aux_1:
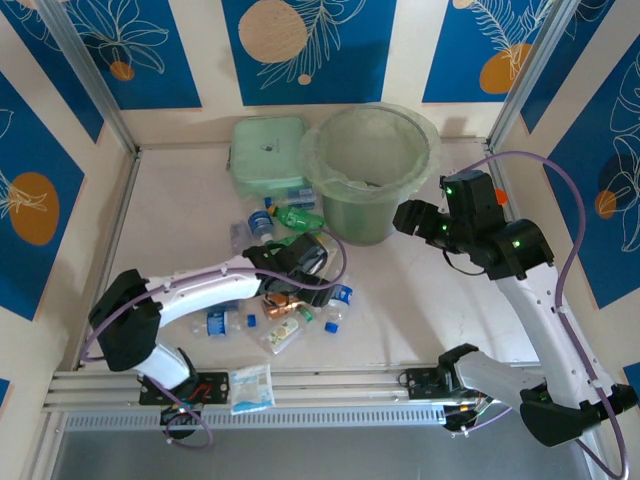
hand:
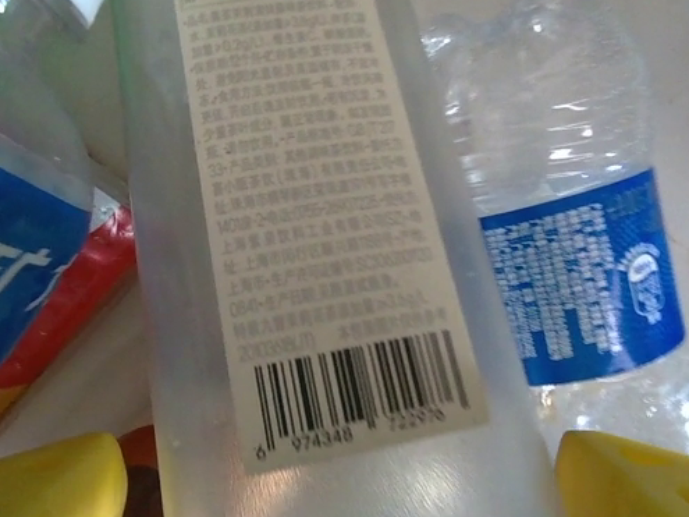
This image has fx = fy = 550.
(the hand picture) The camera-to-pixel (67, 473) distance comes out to 7.6 cm.
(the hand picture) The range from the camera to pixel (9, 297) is 6.4 cm.
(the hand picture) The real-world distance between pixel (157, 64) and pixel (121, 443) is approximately 8.8 cm.
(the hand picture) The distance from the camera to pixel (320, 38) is 8.8 cm.
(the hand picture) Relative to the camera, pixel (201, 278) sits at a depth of 7.6 cm.
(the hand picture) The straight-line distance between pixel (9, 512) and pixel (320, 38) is 7.9 cm.
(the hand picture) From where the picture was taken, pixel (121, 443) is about 12.7 cm away.
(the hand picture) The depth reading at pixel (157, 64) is 8.5 cm.
